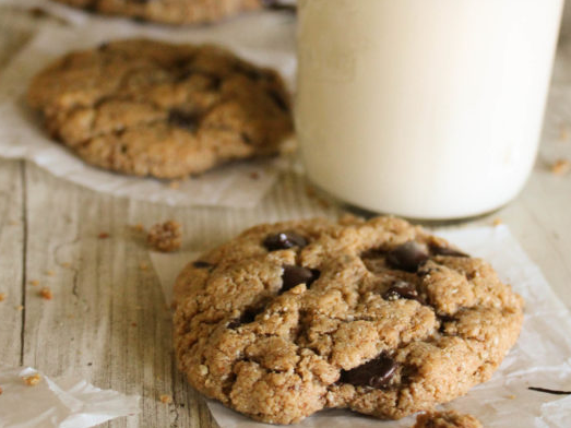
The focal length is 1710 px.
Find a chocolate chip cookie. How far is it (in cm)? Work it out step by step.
Location: (338, 320)
Opposite edges: (174, 323), (520, 317)
Size in the image = sqrt((520 - 174)^2 + (323 - 317)^2) = 346 px
Actual size: about 7.3 cm
Depth = focal length * actual size / size in the image = 1710 * 7.3 / 346 = 36.1 cm
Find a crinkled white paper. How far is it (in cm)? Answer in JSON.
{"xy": [34, 145], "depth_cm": 45.1}
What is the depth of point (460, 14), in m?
0.39
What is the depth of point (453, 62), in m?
0.40
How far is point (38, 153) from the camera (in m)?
0.45
